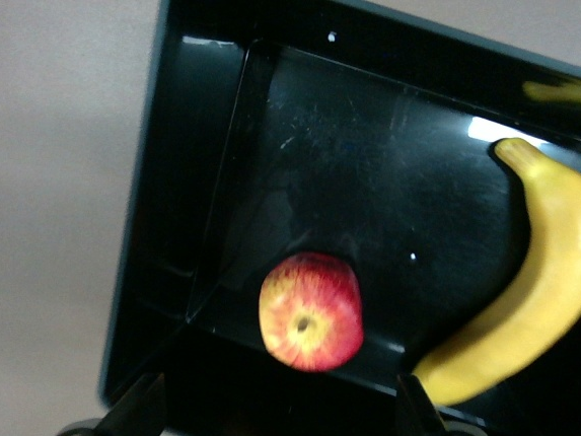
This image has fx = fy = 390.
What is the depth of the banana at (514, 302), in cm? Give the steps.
True size ≈ 15.1 cm
Opposite edges: (483, 391), (565, 165)
Apparent size = √((565 - 483)² + (391 - 165)²) = 240 px
Depth = focal length · true size / apparent size = 390 · 15.1 / 240 = 24.5 cm
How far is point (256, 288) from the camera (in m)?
0.301
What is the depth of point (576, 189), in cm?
22.6
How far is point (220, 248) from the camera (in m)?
0.296
